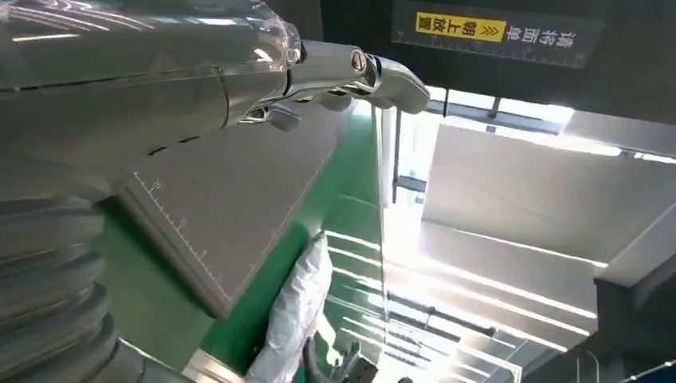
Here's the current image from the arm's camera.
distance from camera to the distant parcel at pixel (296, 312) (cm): 55
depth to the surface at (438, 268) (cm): 328
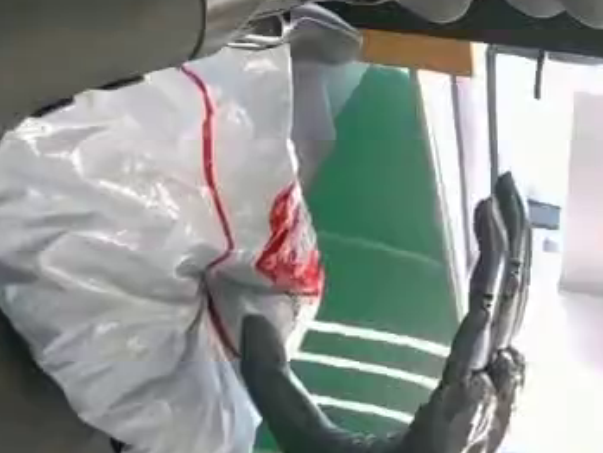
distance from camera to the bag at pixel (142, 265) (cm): 31
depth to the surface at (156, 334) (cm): 34
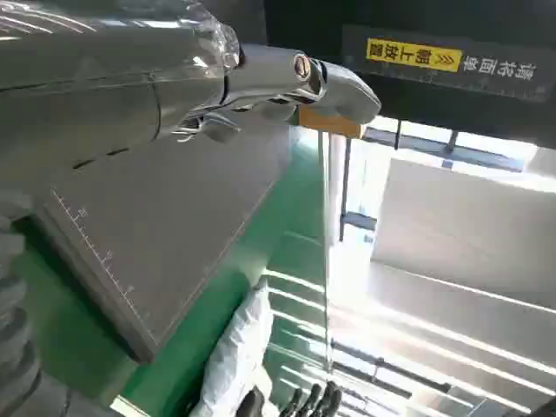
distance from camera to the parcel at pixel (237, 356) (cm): 57
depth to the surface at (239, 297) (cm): 61
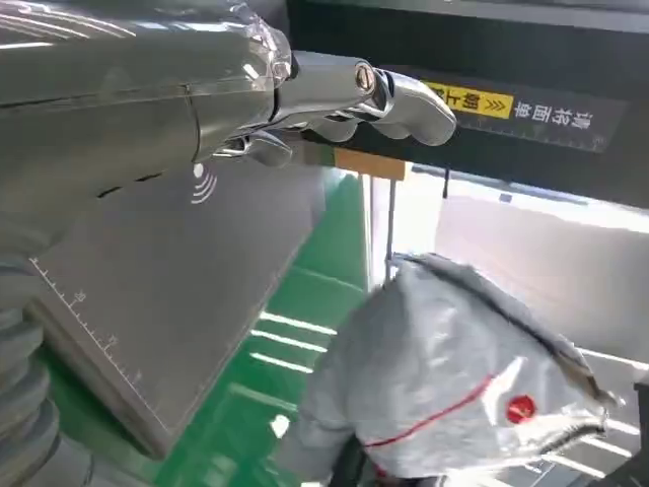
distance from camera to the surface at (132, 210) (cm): 29
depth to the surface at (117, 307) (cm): 29
